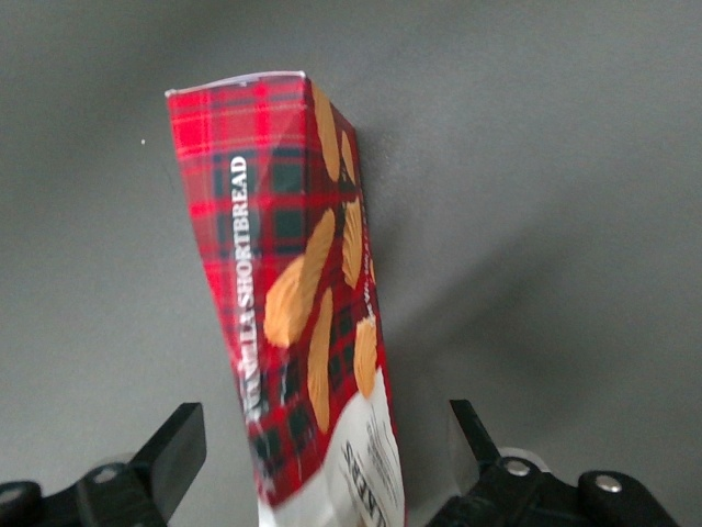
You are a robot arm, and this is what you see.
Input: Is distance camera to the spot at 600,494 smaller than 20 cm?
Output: Yes.
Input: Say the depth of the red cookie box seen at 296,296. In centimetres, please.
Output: Approximately 12.6 cm.
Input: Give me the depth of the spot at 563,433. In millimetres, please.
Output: Approximately 228 mm.
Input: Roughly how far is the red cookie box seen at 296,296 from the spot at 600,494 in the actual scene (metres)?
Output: Approximately 0.088 m.
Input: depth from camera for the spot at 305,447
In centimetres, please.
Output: Approximately 13.1 cm.
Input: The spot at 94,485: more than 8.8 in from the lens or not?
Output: No.
